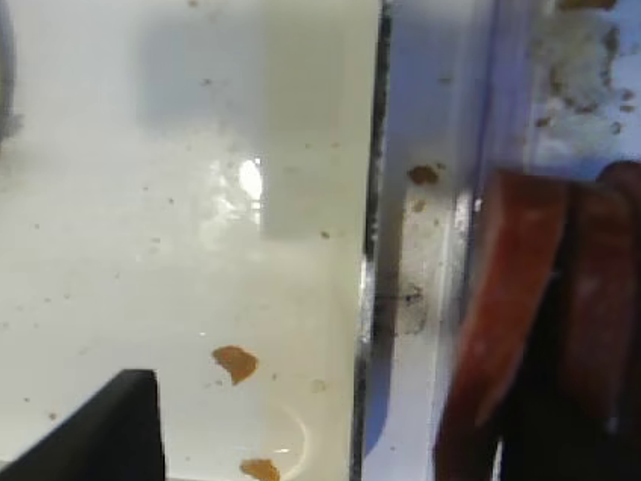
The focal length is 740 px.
Would the point at (442, 384) be farther from the viewpoint than the meat patties at (632, 324)?
A) No
B) Yes
Answer: B
What depth would a depth sensor at the camera report for the point at (201, 289)?
A) 351 millimetres
B) 183 millimetres
Answer: B
From the camera, how far is the point at (390, 102)?
A) 394 millimetres
B) 163 millimetres
C) 105 millimetres
D) 254 millimetres
Answer: B
For this image, determine the depth of the point at (115, 8).
A) 318 millimetres
B) 630 millimetres
C) 160 millimetres
D) 81 millimetres
Answer: C
The point at (183, 123) — depth?
A) 90 millimetres
B) 168 millimetres
Answer: B
What is the Euclidean distance between the point at (201, 289) and the meat patties at (632, 324)?
A) 180 millimetres
B) 60 millimetres
C) 104 millimetres
D) 310 millimetres
Answer: C
